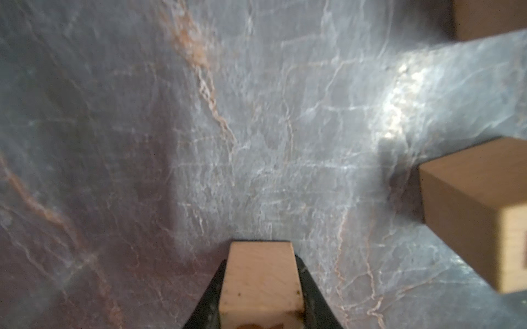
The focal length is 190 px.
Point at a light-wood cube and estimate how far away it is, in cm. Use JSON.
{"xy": [260, 297], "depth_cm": 7.1}
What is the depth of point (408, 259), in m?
0.09
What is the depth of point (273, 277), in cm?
7.8
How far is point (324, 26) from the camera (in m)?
0.06
